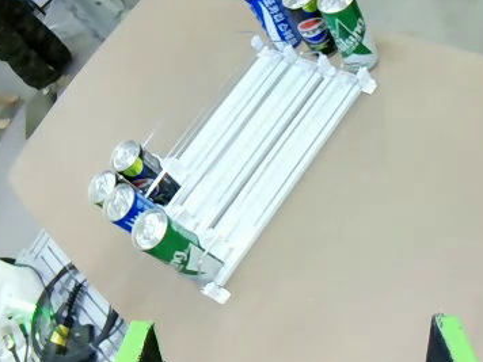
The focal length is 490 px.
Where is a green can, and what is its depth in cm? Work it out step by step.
Position in the image: (159, 235)
Edges: (166, 262), (188, 231)
Size in the image = √((188 - 166)² + (262 - 231)²) = 38 px
True size ≈ 4.6 cm
Distance = focal length × true size / size in the image = 490 × 4.6 / 38 = 59.3 cm
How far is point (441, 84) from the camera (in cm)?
66.9
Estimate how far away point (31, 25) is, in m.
2.479
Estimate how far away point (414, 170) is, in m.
0.623
